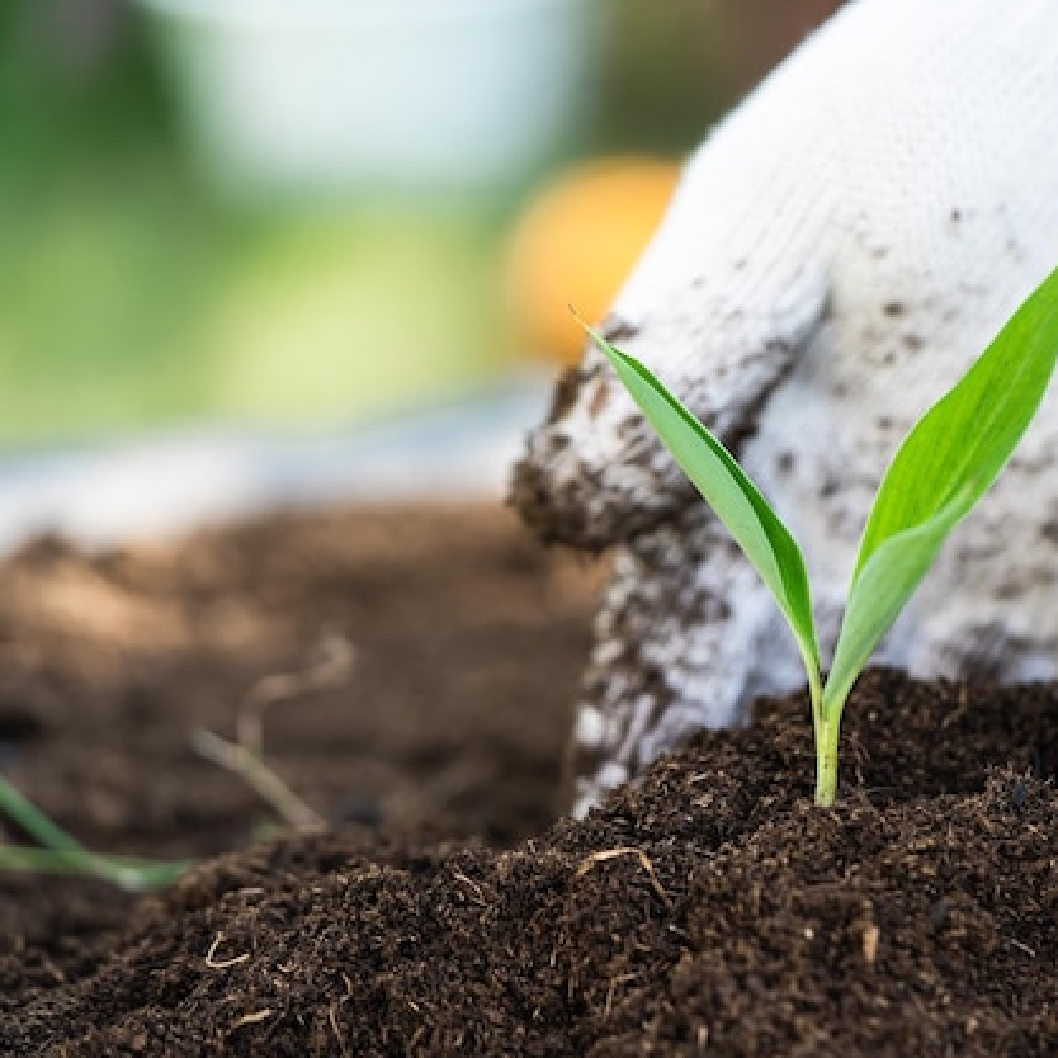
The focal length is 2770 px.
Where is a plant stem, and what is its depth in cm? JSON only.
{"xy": [828, 744], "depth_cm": 45.8}
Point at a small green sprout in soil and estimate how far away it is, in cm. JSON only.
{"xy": [896, 506], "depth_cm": 45.2}
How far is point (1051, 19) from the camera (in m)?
0.552
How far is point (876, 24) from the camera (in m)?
0.549
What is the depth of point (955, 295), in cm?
54.9
